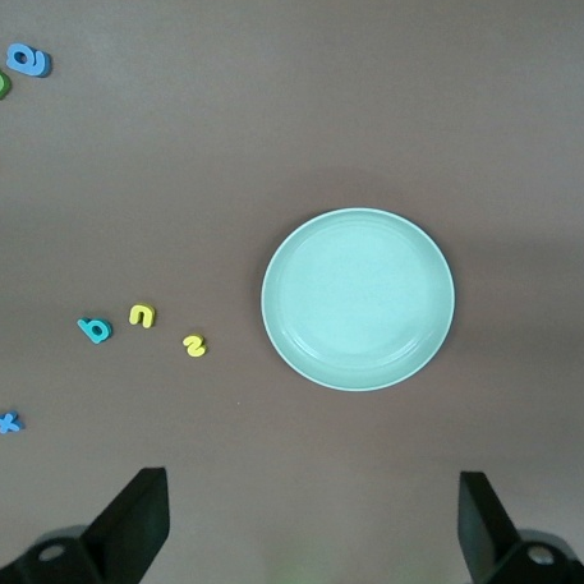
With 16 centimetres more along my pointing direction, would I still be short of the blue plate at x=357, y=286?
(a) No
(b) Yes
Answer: b
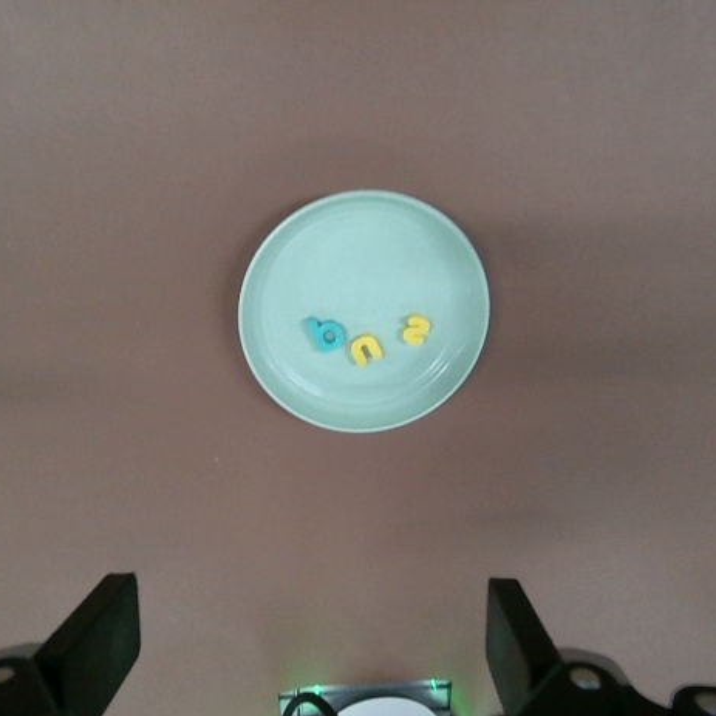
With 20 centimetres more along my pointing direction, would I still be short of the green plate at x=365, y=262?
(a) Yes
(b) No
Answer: a
